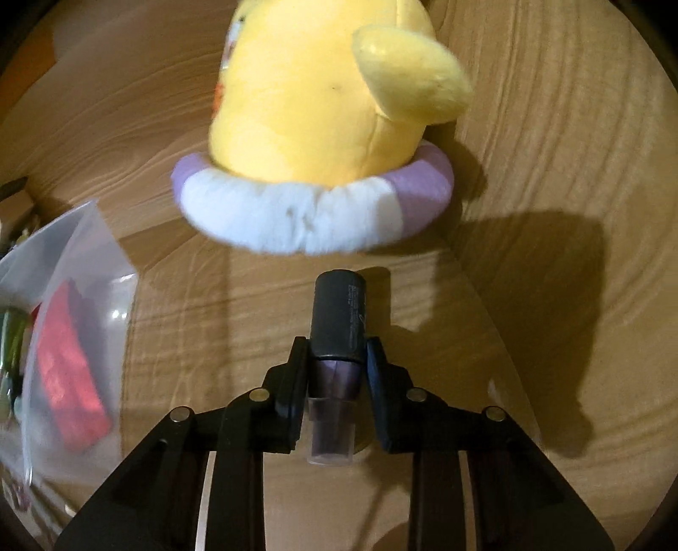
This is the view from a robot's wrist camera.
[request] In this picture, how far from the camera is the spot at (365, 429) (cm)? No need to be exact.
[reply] 11
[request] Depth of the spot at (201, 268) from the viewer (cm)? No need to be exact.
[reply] 18
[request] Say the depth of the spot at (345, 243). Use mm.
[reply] 117
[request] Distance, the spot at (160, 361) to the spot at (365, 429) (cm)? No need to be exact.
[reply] 13
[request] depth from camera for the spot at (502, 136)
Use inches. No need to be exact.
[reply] 3
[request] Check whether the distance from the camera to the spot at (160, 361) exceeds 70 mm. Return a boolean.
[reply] True
